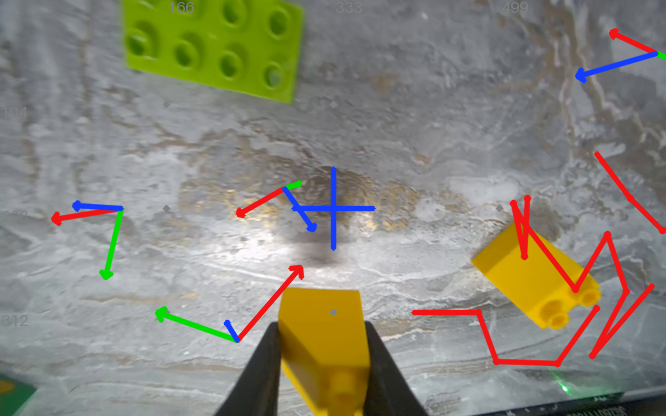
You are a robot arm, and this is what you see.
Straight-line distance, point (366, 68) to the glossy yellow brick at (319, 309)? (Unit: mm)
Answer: 96mm
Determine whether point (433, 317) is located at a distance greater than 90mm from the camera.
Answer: Yep
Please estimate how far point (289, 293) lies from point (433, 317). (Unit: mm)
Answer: 110mm
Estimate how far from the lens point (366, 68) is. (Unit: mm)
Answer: 102mm
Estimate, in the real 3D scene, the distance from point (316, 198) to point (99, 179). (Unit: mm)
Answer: 105mm
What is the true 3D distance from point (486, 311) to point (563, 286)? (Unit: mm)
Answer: 52mm
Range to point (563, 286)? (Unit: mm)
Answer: 111mm
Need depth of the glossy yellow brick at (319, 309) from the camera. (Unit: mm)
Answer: 87mm
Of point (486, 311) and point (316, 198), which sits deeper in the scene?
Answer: Point (486, 311)
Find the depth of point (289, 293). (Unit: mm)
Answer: 94mm
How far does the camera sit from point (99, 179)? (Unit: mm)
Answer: 112mm
